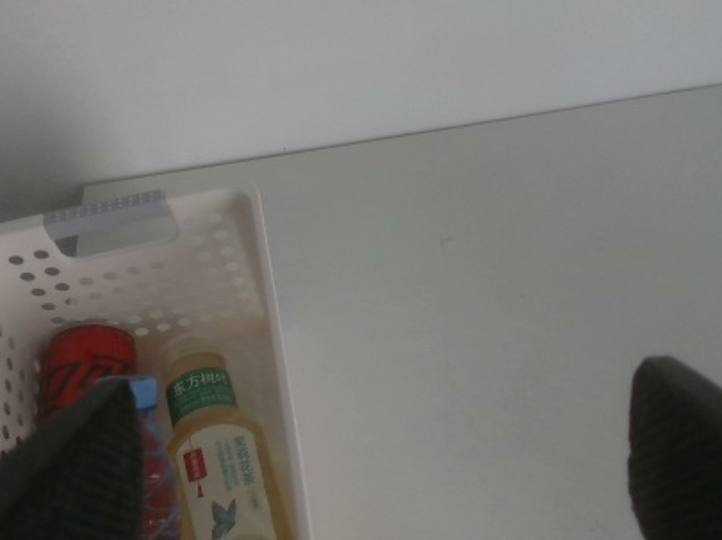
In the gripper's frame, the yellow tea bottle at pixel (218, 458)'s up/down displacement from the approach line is 22.2 cm down.
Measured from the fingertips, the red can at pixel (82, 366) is 43.8 cm away.
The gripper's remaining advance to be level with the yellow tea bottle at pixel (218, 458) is 27.4 cm.
